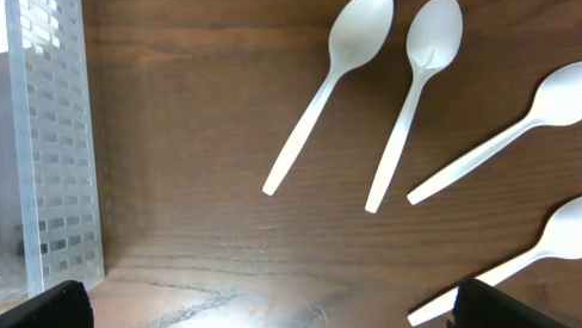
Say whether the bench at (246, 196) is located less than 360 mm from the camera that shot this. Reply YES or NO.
YES
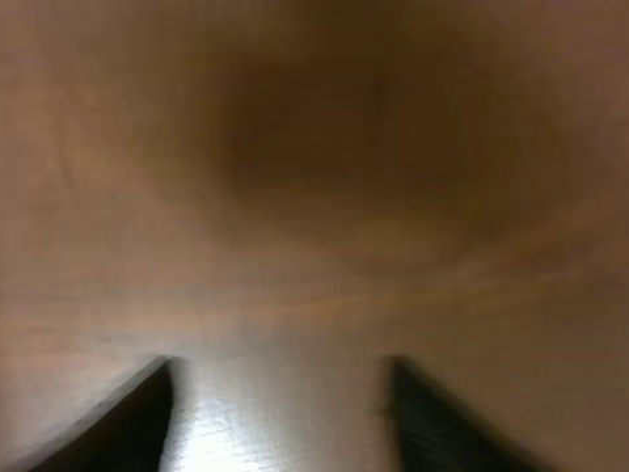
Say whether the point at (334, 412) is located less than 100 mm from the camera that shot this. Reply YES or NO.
NO
